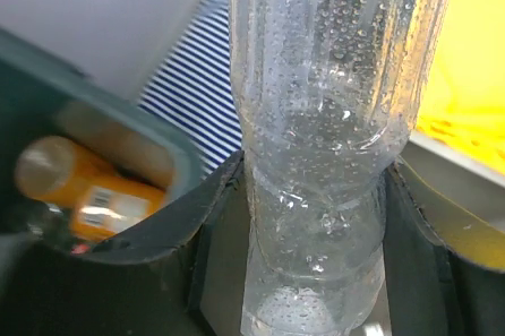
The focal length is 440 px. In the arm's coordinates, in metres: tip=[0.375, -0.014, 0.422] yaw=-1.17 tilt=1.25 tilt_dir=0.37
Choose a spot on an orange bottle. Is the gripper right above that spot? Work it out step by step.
Orange bottle: pixel (87, 189)
Where the gripper would land: (316, 161)
Gap right in the picture ≈ -0.198 m
Gap up in the picture ≈ 0.042 m (measured parallel to the ground, though from here the point appears below the landing spot)
Picture right, in the arm's axes = (cos(yaw), sin(yaw)) = (cos(-1.17), sin(-1.17)) = (0.390, -0.921)
Picture up, in the arm's axes = (-sin(yaw), cos(yaw)) = (0.921, 0.390)
Move = gap right × picture right + gap up × picture up = -0.198 × (0.390, -0.921) + 0.042 × (0.921, 0.390) = (-0.039, 0.199) m
Target = tip + move = (0.375, -0.014) + (-0.039, 0.199) = (0.336, 0.185) m
Distance to move = √((-0.039)² + 0.199²) = 0.203 m
Lined up (within 0.02 m)? 0.203 ≥ 0.02, so no
